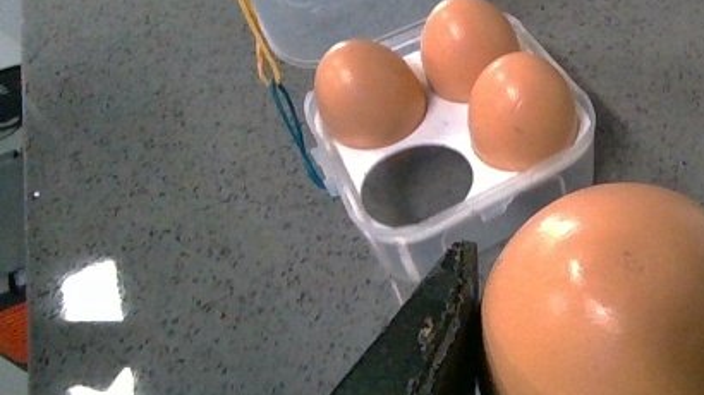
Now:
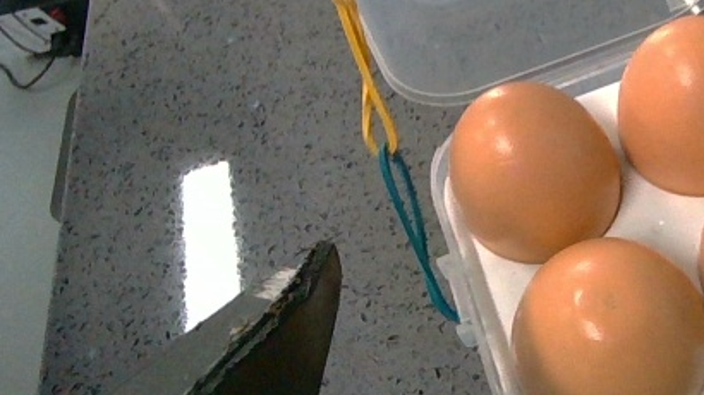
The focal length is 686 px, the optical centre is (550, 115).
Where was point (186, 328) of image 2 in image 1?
[136, 244]
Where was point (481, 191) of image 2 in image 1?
[334, 103]
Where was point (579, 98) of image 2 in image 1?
[399, 57]
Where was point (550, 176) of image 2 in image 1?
[375, 89]
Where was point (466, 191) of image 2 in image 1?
[325, 106]
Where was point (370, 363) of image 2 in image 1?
[273, 240]
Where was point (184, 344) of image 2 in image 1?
on the gripper
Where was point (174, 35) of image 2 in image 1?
[100, 63]
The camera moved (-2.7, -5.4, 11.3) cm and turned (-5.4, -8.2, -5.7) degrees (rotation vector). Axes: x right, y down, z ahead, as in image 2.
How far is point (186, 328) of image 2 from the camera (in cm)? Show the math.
Match in image 1: (136, 244)
Lens distortion: small
Without the rotation = (136, 244) rotated by (5.4, 8.2, 5.7) degrees = (257, 138)
Disparity in y = 138 - 328 = -190 px
Pixels from centre = 138 - 115 = 23 px
Depth = (focal length * move down - pixels from centre * move ahead) / disparity = (686 * (-5.4) - 23 * 11.3) / (-190) = (-3704.4 - 259.9) / (-190) = -3964.3 / (-190) = 20.9 cm
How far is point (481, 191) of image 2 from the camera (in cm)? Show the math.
Match in image 1: (334, 103)
Lens distortion: small
Without the rotation = (334, 103) rotated by (5.4, 8.2, 5.7) degrees = (442, 23)
Disparity in y = 23 - 191 = -168 px
Pixels from centre = 23 - 115 = -92 px
Depth = (focal length * move down - pixels from centre * move ahead) / disparity = (686 * (-5.4) - (-92) * 11.3) / (-168) = (-3704.4 - (-1039.6)) / (-168) = -2664.8 / (-168) = 15.9 cm
